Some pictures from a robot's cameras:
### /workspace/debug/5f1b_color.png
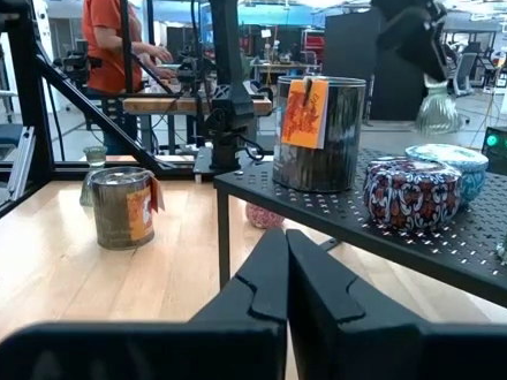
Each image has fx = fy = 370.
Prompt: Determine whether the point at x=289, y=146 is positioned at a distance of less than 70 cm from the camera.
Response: Yes

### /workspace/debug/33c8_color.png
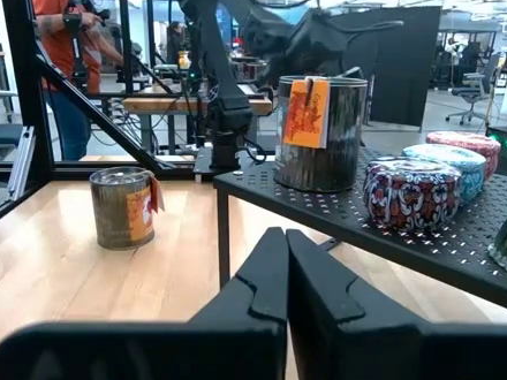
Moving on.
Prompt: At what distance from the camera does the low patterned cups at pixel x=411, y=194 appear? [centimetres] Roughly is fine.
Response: 26 cm

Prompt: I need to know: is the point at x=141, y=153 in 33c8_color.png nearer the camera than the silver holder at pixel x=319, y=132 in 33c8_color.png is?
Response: No

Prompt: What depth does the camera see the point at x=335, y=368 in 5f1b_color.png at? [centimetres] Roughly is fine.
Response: 6 cm

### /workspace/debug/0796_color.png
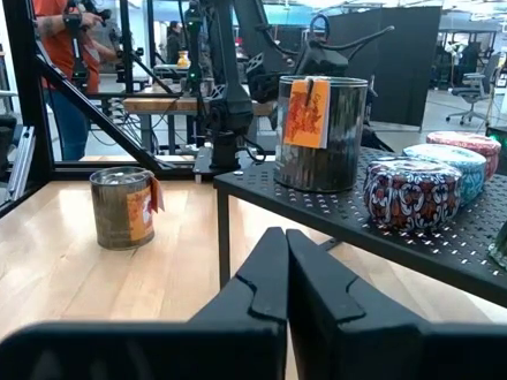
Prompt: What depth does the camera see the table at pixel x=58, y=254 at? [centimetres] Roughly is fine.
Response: 48 cm

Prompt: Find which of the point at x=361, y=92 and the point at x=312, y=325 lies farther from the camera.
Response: The point at x=361, y=92

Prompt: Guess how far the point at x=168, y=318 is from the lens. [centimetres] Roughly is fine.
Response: 37 cm

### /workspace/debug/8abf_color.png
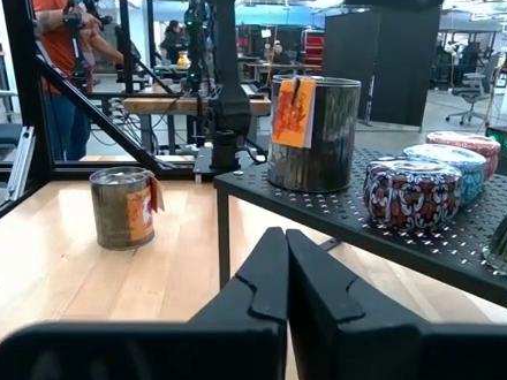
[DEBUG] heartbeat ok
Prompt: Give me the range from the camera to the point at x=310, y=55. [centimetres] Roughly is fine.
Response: 367 cm

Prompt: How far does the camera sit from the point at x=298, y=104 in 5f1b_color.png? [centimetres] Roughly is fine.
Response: 29 cm

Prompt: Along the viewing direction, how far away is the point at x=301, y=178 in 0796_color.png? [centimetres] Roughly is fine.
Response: 33 cm

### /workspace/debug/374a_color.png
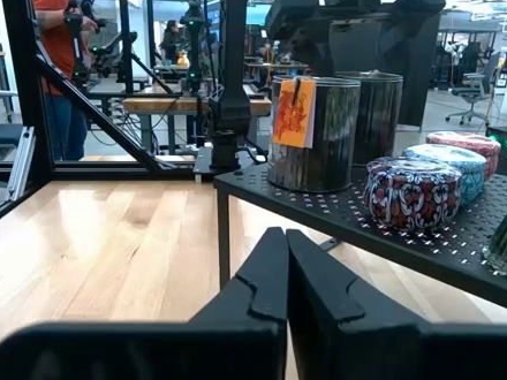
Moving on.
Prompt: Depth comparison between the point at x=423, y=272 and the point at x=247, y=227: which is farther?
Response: The point at x=247, y=227

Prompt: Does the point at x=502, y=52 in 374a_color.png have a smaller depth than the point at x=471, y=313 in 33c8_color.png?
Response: No

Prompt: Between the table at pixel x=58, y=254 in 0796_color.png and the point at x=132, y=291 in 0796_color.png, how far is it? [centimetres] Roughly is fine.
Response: 14 cm

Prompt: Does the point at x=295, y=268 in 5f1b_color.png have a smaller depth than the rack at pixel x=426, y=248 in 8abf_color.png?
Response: Yes

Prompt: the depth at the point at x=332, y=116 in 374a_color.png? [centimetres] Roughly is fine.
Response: 31 cm

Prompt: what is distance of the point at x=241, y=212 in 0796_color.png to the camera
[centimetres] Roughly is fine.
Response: 61 cm

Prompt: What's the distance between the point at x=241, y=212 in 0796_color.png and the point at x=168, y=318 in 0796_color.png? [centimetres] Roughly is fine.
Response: 26 cm

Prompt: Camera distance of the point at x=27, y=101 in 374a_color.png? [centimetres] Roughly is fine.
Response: 70 cm

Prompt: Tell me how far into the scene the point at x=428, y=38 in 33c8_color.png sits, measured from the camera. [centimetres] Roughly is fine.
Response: 273 cm

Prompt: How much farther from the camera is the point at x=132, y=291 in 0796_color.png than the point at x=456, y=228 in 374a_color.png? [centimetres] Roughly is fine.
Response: 14 cm

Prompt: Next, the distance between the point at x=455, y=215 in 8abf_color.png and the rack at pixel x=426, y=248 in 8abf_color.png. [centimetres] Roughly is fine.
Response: 7 cm

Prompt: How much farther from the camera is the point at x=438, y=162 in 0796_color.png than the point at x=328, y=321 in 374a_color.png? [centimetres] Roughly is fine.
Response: 22 cm

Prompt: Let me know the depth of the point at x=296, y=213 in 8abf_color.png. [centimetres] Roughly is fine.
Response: 30 cm

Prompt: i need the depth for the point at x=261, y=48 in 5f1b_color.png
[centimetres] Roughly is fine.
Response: 410 cm

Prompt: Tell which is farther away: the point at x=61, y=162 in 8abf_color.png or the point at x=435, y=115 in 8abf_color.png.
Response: The point at x=435, y=115 in 8abf_color.png

